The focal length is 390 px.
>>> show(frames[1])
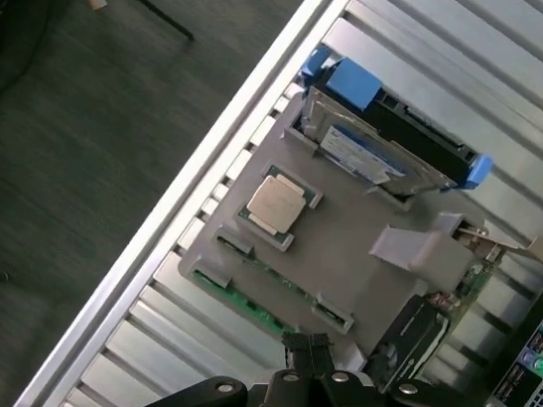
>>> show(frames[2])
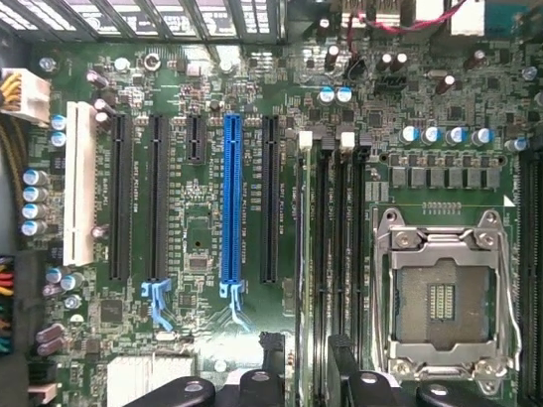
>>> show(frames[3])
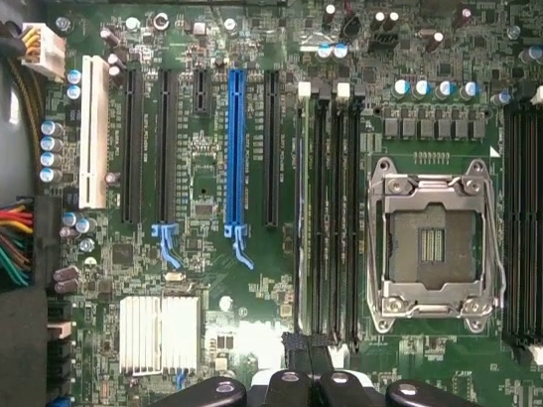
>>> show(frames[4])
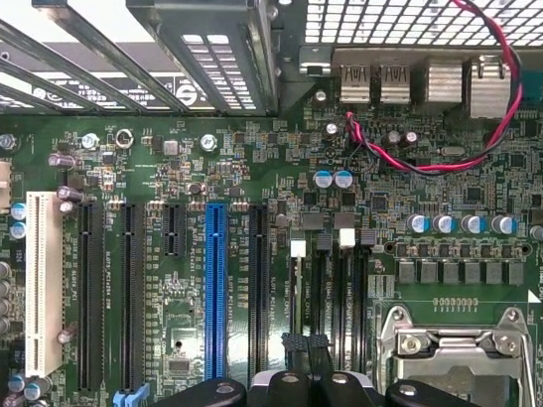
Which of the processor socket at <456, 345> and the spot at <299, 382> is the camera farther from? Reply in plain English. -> Between the spot at <299, 382> and the processor socket at <456, 345>, the one that lies farther from the camera is the processor socket at <456, 345>.
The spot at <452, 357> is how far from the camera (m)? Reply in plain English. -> The spot at <452, 357> is at a depth of 0.181 meters.
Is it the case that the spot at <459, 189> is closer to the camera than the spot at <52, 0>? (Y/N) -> N.
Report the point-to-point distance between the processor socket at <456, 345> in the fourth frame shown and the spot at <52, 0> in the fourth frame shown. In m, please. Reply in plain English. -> The spot at <52, 0> in the fourth frame shown lies at a distance from the processor socket at <456, 345> in the fourth frame shown of about 0.201 meters.
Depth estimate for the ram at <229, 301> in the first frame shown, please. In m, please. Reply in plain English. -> The scene depth at the ram at <229, 301> in the first frame shown is 0.368 meters.
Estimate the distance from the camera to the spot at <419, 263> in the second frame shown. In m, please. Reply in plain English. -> The spot at <419, 263> in the second frame shown is at a depth of 0.209 meters.
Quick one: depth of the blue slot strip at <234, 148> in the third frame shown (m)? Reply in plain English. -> The blue slot strip at <234, 148> in the third frame shown appears at a camera distance of 0.228 meters.
